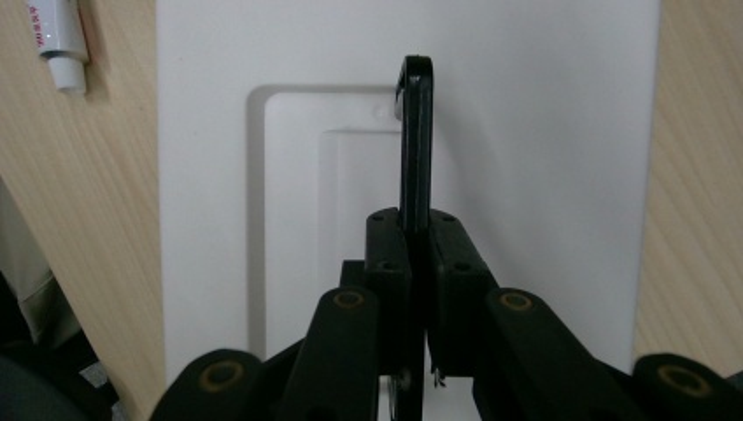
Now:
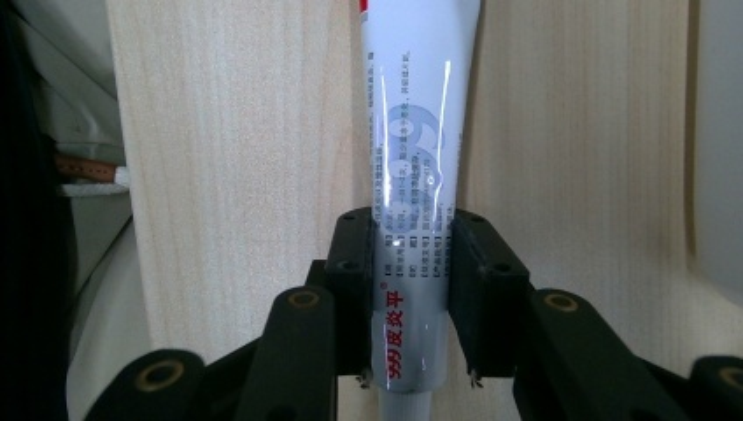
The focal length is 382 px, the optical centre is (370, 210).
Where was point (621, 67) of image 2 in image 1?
out of view
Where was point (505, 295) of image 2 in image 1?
on the gripper
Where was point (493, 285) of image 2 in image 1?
on the gripper
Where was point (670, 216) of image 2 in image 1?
out of view
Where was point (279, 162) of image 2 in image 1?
out of view
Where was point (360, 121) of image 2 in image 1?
out of view
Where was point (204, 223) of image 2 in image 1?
out of view
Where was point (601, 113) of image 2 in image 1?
out of view
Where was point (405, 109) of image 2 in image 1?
out of view
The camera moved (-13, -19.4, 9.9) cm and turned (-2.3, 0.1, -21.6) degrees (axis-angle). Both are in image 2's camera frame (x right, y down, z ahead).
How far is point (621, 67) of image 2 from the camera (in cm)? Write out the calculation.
Same point in image 1: out of view, so can't triangulate
Depth by eye ≈ 10.7 cm
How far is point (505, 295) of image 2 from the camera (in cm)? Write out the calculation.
Same point in image 1: it moves with the camera, so can't triangulate
Depth by eye ≈ 6.8 cm
